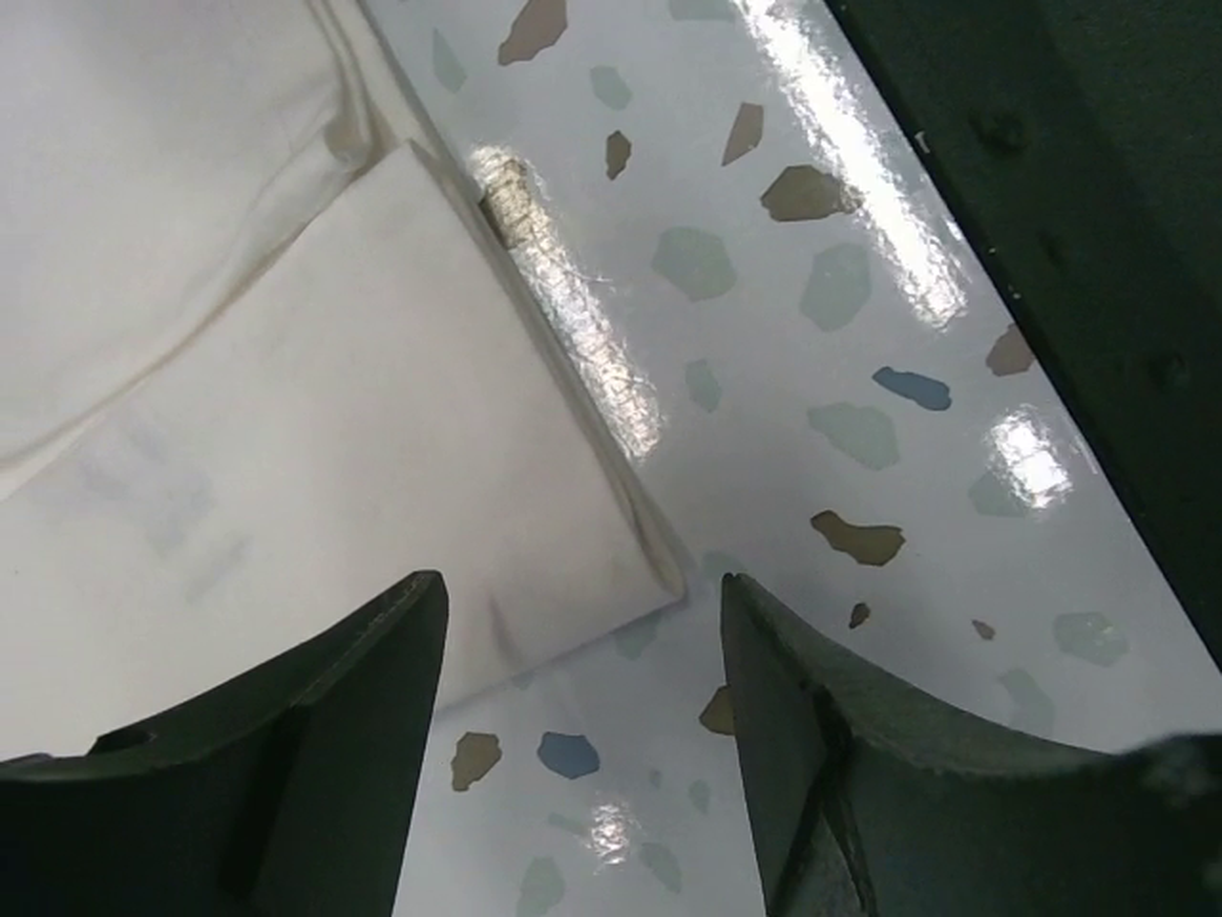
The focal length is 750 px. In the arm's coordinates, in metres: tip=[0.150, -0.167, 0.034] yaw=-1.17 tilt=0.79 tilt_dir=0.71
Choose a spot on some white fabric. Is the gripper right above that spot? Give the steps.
White fabric: at (367, 425)
Going straight down, the gripper lands at: (621, 557)
Offset right in the picture ≈ -0.067 m
Offset up in the picture ≈ 0.029 m
Picture right, in the arm's axes = (cos(yaw), sin(yaw)) = (cos(-1.17), sin(-1.17)) = (0.390, -0.921)
Picture up, in the arm's axes = (-sin(yaw), cos(yaw)) = (0.921, 0.390)
Move = offset right × picture right + offset up × picture up = -0.067 × (0.390, -0.921) + 0.029 × (0.921, 0.390) = (0.001, 0.073) m
New position = tip + move = (0.150, -0.167) + (0.001, 0.073) = (0.151, -0.094) m
Distance to move = √(0.001² + 0.073²) = 0.073 m
Lined up (within 0.02 m)? 0.073 ≥ 0.02, so no
